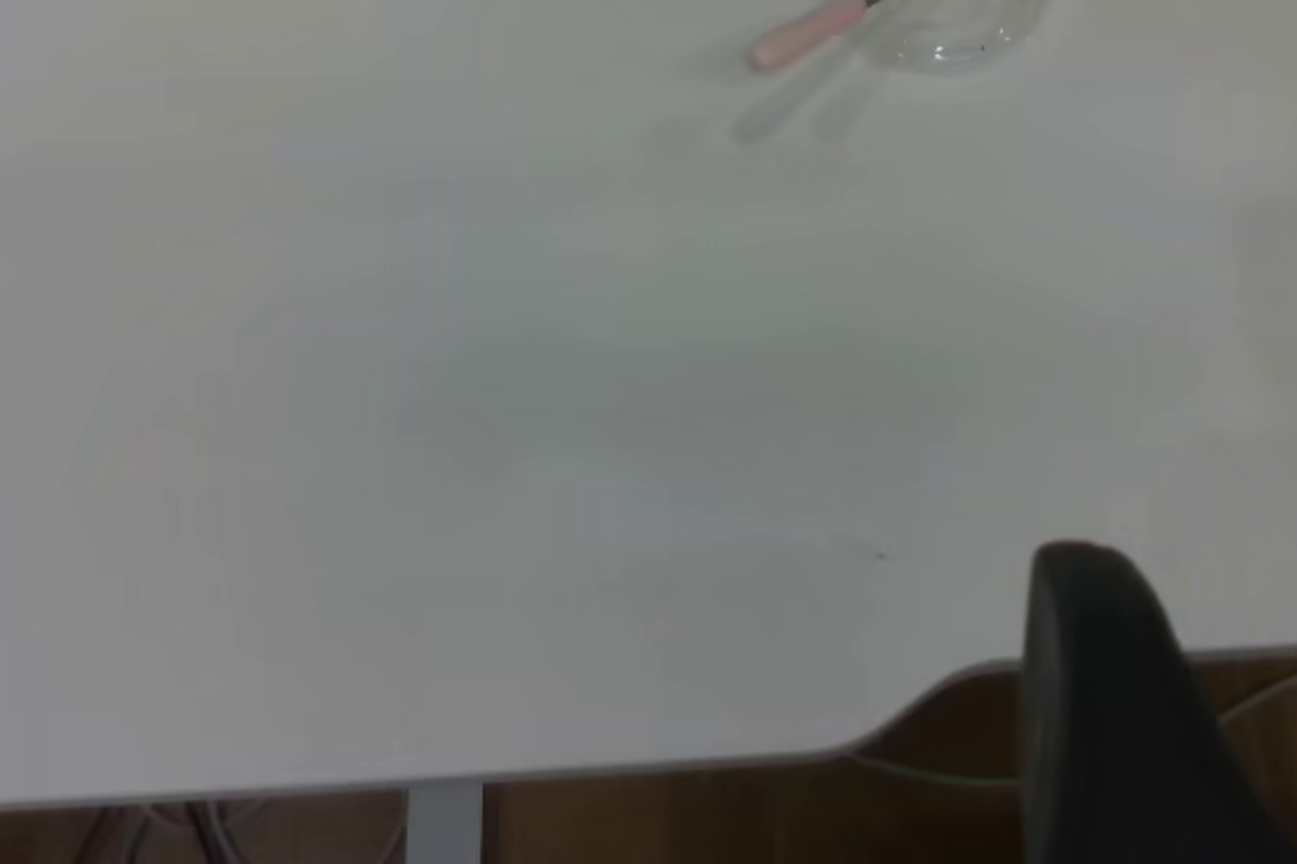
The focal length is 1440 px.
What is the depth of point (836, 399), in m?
0.497
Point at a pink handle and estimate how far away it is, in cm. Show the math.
Position in the image: (785, 45)
Edges: (752, 65), (861, 0)
Apparent span = sqrt((861 - 752)^2 + (65 - 0)^2) = 127 px
True span ≈ 5.2 cm
Distance from the camera = focal length * true span / apparent span = 1440 * 5.2 / 127 = 59.0 cm
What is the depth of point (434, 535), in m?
0.478
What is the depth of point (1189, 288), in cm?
51.3
